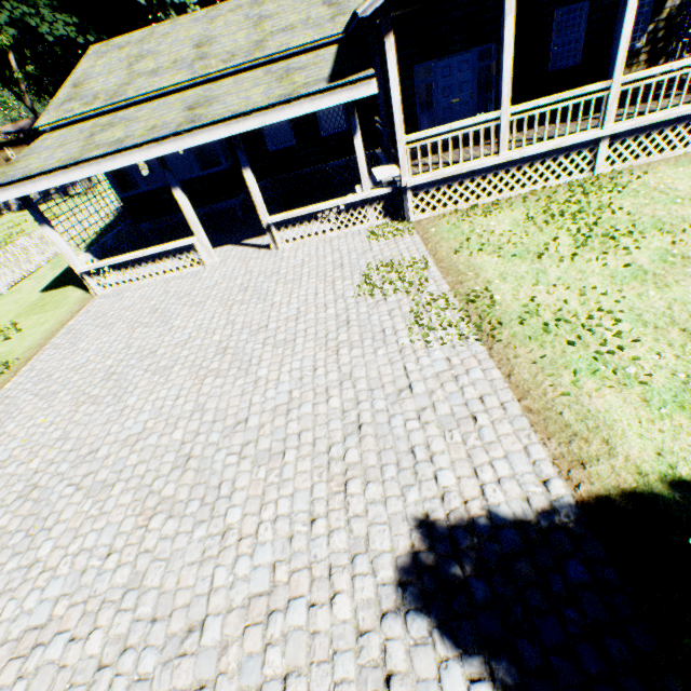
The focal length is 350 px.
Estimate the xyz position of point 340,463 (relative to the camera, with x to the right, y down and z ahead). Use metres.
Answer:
(-0.06, 1.47, 4.30)

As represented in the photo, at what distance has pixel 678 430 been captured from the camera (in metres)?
3.67

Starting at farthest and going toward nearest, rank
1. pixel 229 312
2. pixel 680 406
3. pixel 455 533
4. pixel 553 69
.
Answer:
pixel 553 69 > pixel 229 312 > pixel 680 406 > pixel 455 533

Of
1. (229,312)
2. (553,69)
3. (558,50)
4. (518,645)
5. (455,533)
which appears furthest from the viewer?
(558,50)

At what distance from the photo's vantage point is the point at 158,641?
3281 millimetres

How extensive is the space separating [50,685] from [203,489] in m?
2.02

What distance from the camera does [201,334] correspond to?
7586 mm

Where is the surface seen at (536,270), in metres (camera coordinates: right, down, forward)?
(3.59, -1.42, 6.52)

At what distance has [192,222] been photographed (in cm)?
985

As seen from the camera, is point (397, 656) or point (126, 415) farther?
point (126, 415)

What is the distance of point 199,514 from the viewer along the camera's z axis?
4.21m

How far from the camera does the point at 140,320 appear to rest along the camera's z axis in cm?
885

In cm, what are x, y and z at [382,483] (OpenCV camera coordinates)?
(43, 159, 398)

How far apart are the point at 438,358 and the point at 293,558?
3.31m

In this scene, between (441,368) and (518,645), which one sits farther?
(441,368)

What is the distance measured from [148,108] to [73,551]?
455 inches

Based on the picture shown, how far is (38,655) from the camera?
343 centimetres

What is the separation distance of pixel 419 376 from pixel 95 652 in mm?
4672

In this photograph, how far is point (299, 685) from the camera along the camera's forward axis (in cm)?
282

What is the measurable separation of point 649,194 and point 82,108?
16.0 meters

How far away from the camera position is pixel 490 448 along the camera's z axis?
4000 mm

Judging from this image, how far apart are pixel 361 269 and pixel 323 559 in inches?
243
